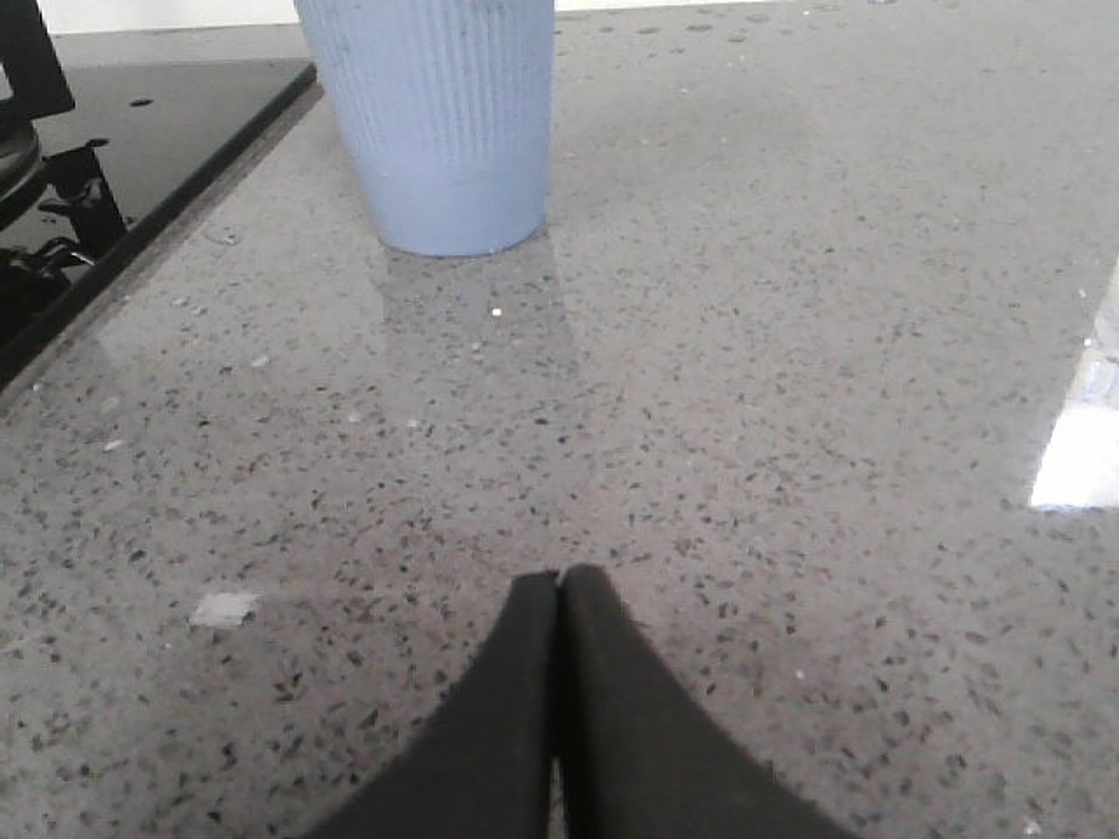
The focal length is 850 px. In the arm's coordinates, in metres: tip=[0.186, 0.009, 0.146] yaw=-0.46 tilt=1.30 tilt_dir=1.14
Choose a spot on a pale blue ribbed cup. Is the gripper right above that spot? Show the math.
Pale blue ribbed cup: at (439, 114)
Going straight down, the gripper lands at: (591, 756)
Offset right in the picture ≈ -0.030 m
Offset up in the picture ≈ 0.162 m
Picture right, in the arm's axes = (cos(yaw), sin(yaw)) = (cos(-0.46), sin(-0.46)) = (0.896, -0.444)
Picture up, in the arm's axes = (-sin(yaw), cos(yaw)) = (0.444, 0.896)
Move = offset right × picture right + offset up × picture up = -0.030 × (0.896, -0.444) + 0.162 × (0.444, 0.896) = (0.045, 0.158) m
New position = tip + move = (0.186, 0.009) + (0.045, 0.158) = (0.231, 0.167) m
Length of the move = √(0.045² + 0.158²) = 0.164 m
Lined up (within 0.02 m)? 0.164 ≥ 0.02, so no
